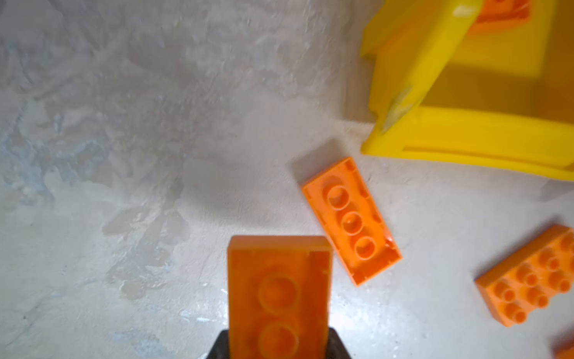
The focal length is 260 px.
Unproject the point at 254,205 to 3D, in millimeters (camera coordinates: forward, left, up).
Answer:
(153, 20, -15)

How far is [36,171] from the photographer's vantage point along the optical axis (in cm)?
13.9

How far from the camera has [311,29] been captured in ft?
0.49

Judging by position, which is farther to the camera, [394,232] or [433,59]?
[394,232]

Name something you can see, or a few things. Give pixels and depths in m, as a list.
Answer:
- held orange brick (281,288): 0.077 m

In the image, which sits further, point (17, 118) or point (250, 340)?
point (17, 118)

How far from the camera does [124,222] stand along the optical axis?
146 mm

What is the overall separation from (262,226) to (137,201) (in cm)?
7.3

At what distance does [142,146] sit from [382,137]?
126 millimetres

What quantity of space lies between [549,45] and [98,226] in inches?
10.88

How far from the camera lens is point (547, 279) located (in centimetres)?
16.9

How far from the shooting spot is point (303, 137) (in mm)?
153

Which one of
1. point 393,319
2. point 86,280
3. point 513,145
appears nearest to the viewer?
point 513,145

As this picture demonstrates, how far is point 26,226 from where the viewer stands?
0.14 metres

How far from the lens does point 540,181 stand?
173 mm

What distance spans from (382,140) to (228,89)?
0.09m

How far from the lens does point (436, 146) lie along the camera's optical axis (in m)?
0.13

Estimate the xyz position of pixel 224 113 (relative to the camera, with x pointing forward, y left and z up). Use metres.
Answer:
(0.147, 0.036, 0.035)
